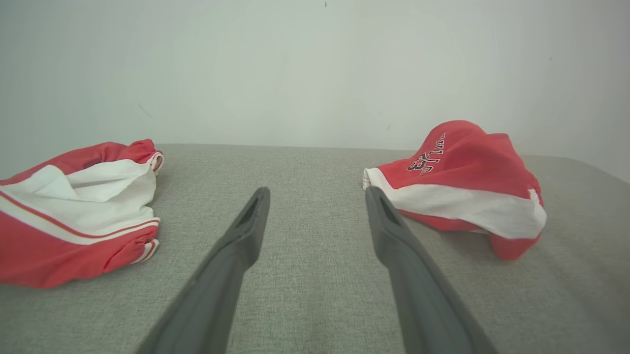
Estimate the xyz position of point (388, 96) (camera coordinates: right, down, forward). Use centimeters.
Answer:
(18.1, -17.8, 57.7)

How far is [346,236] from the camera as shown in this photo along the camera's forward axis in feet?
0.790

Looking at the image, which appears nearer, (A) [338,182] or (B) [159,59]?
(A) [338,182]

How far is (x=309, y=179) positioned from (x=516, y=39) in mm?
614

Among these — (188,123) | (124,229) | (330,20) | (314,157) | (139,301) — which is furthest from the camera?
(188,123)

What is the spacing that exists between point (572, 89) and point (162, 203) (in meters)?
0.965

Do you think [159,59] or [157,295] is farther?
[159,59]

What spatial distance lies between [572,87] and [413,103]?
0.450 metres

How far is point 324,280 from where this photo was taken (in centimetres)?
20.1

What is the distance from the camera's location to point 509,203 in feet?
0.638

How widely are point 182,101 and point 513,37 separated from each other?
775 mm

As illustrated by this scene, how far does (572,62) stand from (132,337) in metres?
0.974

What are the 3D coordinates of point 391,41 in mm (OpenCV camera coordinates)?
(169, -283, 520)

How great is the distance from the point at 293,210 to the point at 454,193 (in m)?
0.166

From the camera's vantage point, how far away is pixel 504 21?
521 mm

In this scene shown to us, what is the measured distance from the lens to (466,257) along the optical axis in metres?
0.229

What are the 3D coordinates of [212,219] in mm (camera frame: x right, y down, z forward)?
(-106, 52, 253)

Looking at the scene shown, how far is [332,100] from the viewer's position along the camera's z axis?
56.8 cm

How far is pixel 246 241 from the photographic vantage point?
0.260ft

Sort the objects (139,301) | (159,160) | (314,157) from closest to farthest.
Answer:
(139,301), (159,160), (314,157)

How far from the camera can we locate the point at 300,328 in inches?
6.76

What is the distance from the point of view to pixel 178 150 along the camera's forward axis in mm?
408
